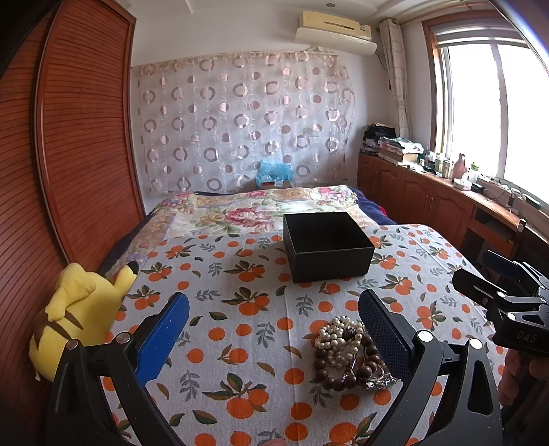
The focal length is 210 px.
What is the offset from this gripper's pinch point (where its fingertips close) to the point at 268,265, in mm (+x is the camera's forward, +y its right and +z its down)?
(226, -9, 19)

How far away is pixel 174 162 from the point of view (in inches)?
75.54

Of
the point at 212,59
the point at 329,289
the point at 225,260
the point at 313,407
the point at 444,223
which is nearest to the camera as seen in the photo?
the point at 313,407

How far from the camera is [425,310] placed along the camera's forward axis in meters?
0.243

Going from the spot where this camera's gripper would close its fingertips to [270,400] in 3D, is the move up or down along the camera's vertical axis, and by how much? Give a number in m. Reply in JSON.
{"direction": "down", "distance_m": 0.133}

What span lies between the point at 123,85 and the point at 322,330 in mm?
1443

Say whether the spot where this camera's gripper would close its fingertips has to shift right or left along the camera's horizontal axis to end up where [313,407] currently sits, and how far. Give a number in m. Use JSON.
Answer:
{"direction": "right", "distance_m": 0.039}

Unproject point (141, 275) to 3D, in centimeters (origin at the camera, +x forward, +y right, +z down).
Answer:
(32.6, -24.1, 7.6)

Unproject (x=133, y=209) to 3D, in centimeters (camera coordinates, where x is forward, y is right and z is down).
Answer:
(108.3, -85.8, -15.0)

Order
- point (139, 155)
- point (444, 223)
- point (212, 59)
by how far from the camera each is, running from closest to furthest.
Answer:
point (444, 223), point (212, 59), point (139, 155)

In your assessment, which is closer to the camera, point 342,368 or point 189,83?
point 342,368

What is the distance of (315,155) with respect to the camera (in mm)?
2097

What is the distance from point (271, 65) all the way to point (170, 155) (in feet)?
4.509

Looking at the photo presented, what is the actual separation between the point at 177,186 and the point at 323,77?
1918 mm

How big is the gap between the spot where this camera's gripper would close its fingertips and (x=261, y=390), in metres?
0.134

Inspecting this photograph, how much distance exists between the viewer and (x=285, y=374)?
19.0 cm

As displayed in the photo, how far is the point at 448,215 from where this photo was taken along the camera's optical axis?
42.53 inches

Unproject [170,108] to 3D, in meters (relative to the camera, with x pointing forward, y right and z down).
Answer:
(1.647, -1.026, -1.238)

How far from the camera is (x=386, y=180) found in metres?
1.751

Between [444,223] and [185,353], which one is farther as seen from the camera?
[444,223]

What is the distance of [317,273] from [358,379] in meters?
0.171

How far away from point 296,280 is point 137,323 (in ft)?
0.813

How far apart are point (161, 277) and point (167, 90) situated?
6.932 feet

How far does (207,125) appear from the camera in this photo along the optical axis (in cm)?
181.0

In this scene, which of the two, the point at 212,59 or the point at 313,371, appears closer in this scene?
the point at 313,371

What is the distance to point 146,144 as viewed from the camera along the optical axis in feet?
5.777

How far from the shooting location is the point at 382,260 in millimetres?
357
